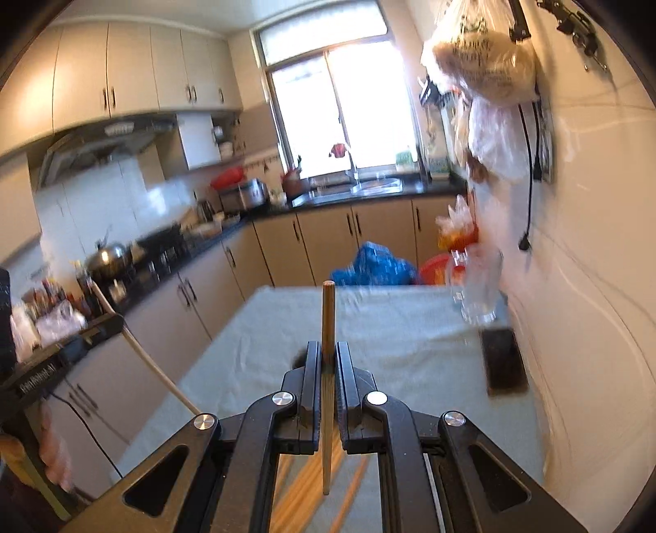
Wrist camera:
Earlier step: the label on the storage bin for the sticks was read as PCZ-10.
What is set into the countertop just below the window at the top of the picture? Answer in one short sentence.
It is a metal kitchen sink.
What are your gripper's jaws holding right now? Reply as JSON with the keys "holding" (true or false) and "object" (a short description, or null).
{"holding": true, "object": "thin wooden stick"}
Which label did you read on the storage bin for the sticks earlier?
The label was PCZ-10.
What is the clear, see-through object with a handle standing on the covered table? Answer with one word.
pitcher
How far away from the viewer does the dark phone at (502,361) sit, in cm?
35.2
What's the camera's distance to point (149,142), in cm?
113.9
